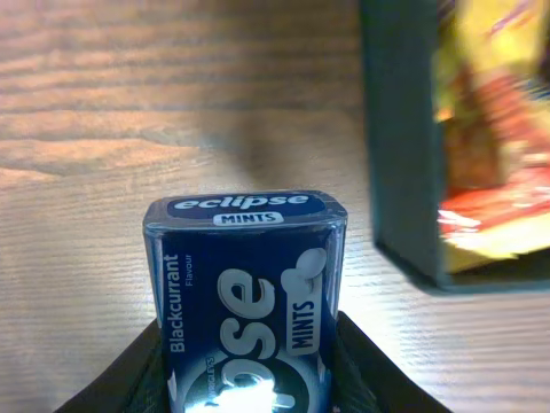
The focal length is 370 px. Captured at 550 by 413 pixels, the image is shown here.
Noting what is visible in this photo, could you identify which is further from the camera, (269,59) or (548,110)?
(269,59)

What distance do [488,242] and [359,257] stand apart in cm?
8.3

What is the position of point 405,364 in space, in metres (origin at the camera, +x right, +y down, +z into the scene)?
(0.070, 0.086, 0.207)

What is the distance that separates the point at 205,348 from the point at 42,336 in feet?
0.637

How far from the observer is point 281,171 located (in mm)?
198

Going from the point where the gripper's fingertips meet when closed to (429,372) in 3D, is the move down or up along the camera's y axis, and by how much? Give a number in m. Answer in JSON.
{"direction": "down", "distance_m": 0.056}

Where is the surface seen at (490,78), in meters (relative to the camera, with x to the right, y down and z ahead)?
(0.065, -0.039, 0.116)

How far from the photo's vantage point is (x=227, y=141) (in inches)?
7.74

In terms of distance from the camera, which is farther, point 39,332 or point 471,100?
point 39,332

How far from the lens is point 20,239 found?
0.207 metres

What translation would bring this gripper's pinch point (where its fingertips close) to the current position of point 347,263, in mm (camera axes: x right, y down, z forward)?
(45, -4, 107)

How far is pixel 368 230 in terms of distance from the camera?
199 millimetres

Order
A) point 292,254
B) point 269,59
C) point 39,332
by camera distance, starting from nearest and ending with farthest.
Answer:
point 292,254 → point 269,59 → point 39,332

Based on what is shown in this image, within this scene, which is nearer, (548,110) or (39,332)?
(548,110)

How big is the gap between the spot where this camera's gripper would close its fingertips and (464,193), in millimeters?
82

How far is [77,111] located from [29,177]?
0.157 ft

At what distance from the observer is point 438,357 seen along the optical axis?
20.6 centimetres

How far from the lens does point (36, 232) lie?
0.675ft

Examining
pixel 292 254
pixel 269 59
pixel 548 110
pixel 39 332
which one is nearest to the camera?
pixel 292 254

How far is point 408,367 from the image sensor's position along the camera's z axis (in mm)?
207

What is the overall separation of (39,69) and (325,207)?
19.9 centimetres

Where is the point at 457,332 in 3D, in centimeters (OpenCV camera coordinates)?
(9.7, 6.7, 20.4)

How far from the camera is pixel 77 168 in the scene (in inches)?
7.91

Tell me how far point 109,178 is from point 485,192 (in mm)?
178

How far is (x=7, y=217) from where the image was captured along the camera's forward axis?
20.5cm

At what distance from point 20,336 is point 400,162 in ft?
0.766

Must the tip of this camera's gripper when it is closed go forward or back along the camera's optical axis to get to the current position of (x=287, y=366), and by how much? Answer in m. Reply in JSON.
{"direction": "back", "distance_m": 0.019}
